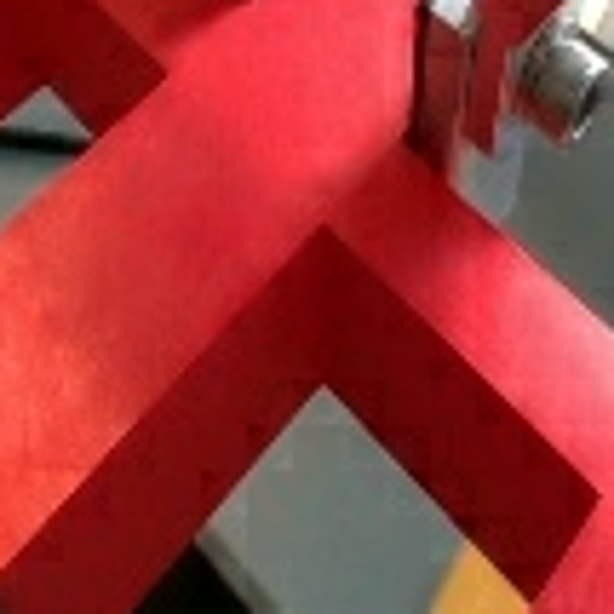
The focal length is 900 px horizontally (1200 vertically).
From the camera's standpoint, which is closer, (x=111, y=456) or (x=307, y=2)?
(x=111, y=456)

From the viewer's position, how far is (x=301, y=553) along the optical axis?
28.7 centimetres

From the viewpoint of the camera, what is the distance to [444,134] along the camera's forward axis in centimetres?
11.8

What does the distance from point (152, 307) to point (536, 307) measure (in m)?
0.048

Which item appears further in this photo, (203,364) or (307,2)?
(307,2)

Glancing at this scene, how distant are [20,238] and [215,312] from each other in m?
0.027

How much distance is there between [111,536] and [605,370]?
0.205 feet

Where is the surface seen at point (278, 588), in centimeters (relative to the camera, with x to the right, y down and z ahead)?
(-0.8, 6.3, 26.7)

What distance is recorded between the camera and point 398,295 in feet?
0.367

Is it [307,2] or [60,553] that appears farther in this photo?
[307,2]

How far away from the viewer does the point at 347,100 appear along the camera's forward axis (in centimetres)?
12.6

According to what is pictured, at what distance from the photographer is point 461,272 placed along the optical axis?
11.3 cm

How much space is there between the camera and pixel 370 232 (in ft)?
0.380

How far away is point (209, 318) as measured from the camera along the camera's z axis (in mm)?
111

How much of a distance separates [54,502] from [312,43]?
0.203ft

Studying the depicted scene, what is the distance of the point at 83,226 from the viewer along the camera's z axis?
11.7 centimetres

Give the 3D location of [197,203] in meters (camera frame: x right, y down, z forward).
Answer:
(-0.014, -0.010, 0.118)

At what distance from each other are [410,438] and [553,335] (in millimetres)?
25

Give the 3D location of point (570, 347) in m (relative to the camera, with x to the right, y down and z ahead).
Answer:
(0.032, 0.004, 0.108)

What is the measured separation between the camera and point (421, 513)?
0.347 m
